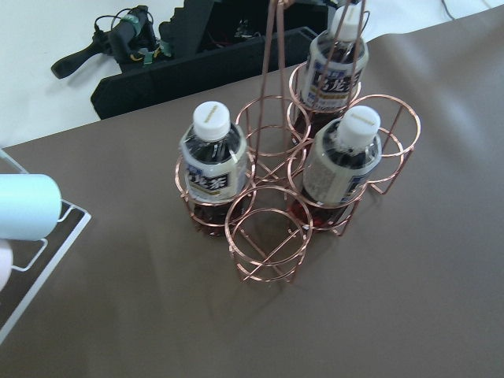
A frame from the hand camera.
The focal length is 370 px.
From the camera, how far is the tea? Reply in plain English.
Roughly 35.3 centimeters.
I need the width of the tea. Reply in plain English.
Somewhere near 6.3 centimeters.
